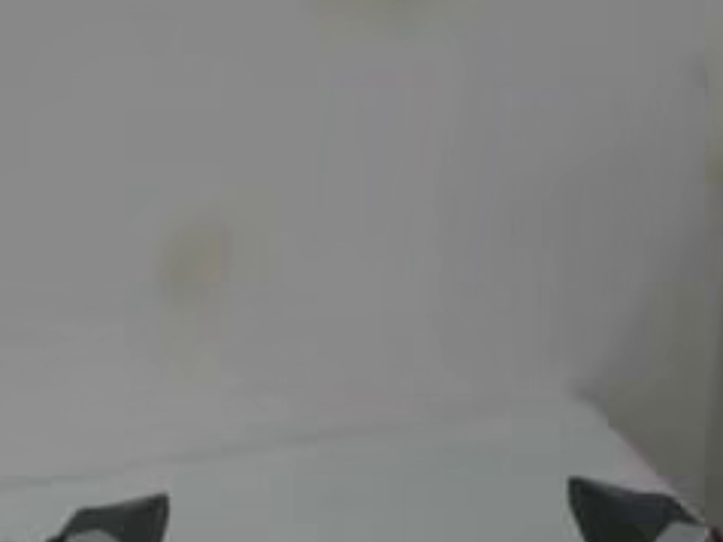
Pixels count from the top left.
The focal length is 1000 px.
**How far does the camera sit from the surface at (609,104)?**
690 mm from the camera.

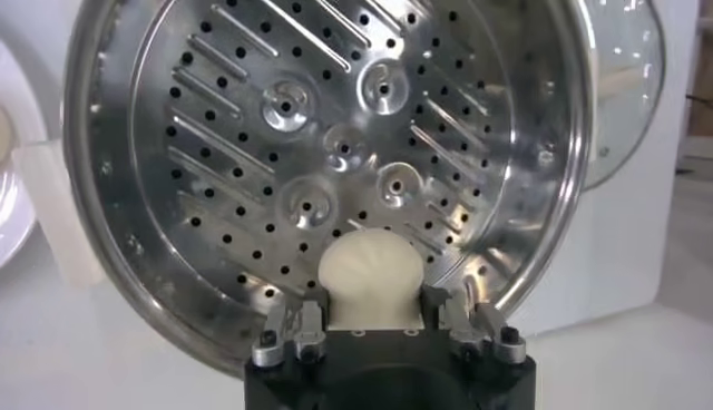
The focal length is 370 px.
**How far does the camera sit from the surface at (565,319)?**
565 mm from the camera.

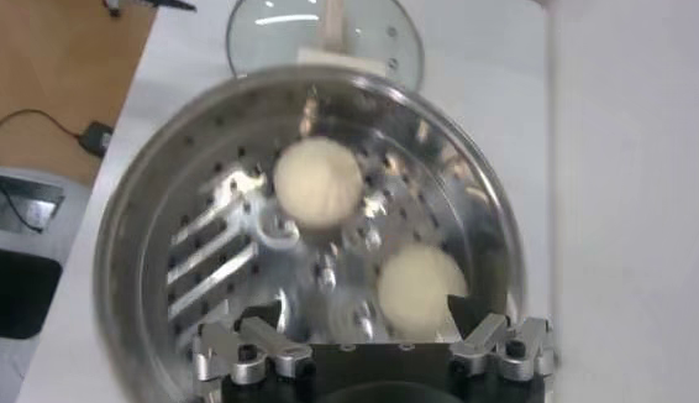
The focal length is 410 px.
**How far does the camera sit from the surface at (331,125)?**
381 mm from the camera.

